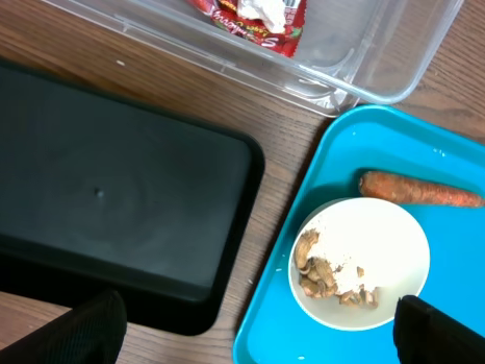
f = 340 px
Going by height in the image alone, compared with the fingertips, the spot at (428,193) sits higher.
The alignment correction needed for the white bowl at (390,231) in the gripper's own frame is 11.5 cm right and 9.2 cm down.
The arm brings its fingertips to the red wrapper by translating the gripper 1.6 cm right, 5.9 cm up and 20.6 cm forward.
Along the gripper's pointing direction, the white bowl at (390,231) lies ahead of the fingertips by 18.0 cm.
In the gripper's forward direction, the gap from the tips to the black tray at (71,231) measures 19.3 cm.
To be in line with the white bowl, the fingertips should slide 11.5 cm right.
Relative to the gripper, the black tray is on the left.
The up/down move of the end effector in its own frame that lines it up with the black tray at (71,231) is 10.1 cm down.
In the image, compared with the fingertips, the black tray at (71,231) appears higher.
